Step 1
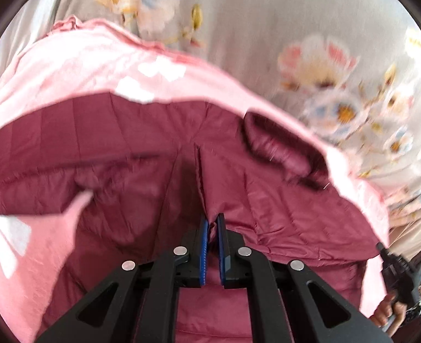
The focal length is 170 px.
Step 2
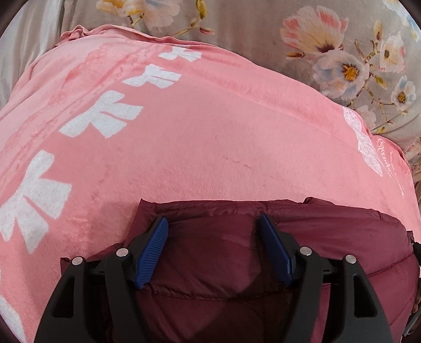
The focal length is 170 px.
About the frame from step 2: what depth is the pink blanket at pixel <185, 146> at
Roughly 7 in from the viewpoint.
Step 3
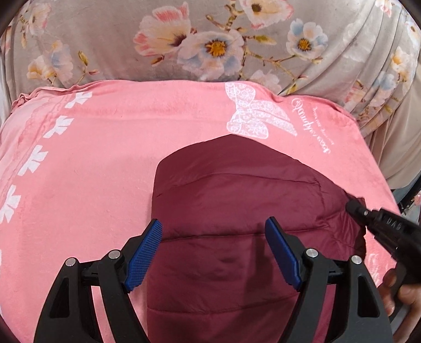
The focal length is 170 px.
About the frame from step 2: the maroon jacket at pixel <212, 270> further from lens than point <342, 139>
No.
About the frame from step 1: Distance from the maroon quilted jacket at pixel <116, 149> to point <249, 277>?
I'd say 7 in.
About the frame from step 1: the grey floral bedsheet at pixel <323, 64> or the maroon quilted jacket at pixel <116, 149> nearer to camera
The closer one is the maroon quilted jacket.
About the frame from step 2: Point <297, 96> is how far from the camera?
It's roughly 14 in from the lens.
